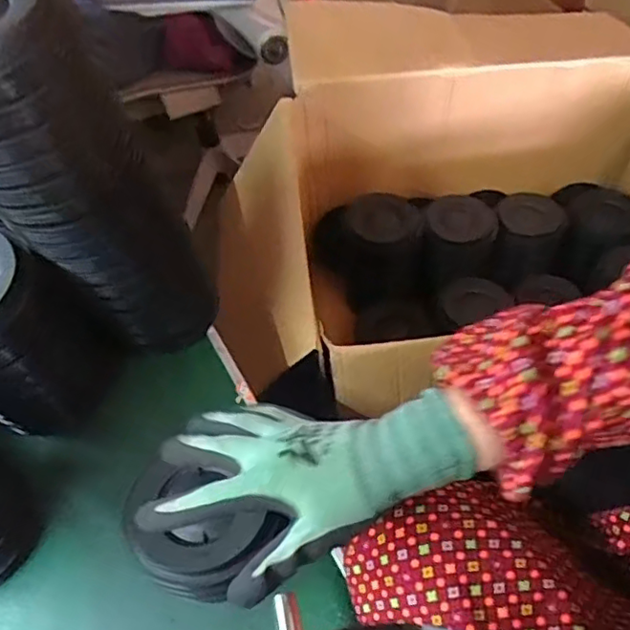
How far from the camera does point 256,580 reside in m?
0.349

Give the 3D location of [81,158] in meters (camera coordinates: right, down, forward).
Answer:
(-0.167, -0.110, 0.480)

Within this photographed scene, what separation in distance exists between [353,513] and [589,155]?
0.922m

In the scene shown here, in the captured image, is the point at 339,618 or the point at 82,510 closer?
the point at 339,618

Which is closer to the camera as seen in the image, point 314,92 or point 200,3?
point 314,92

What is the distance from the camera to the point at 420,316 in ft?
3.365

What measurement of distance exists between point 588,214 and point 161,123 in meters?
1.105

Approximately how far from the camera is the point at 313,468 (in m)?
0.362

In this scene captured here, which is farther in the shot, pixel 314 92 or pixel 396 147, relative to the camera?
pixel 396 147

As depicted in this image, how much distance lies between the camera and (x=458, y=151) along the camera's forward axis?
1.063 m

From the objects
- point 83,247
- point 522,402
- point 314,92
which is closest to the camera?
point 522,402

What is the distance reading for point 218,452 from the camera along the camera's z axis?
407 millimetres

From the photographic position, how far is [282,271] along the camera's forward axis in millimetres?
796

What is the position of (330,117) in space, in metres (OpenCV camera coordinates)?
(0.031, -0.296, 0.977)

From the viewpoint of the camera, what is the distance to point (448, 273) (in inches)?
38.68

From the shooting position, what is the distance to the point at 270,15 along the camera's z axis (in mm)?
1214

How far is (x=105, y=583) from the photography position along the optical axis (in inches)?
19.82

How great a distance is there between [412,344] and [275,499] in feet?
1.045

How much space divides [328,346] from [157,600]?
30.6 cm

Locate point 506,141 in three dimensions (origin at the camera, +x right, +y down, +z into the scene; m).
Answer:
(0.333, -0.290, 1.046)

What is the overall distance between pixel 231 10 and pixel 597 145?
0.685 meters

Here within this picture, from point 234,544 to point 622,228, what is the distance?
2.771 ft

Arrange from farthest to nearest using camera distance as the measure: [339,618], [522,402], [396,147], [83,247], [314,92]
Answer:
[396,147] > [314,92] > [83,247] > [339,618] > [522,402]
